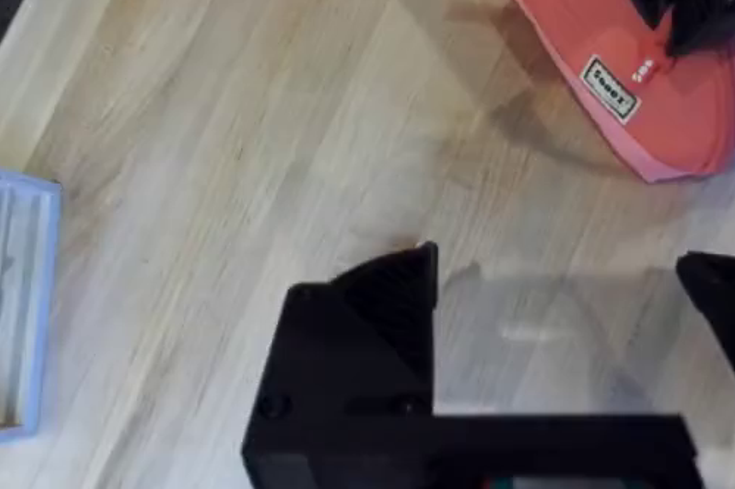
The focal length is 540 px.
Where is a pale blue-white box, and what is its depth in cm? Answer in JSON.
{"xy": [2, 313], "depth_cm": 37.0}
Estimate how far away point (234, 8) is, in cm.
40.8
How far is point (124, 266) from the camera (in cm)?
38.3
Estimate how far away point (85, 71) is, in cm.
42.9
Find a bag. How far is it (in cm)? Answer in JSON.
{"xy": [663, 94], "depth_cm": 25.7}
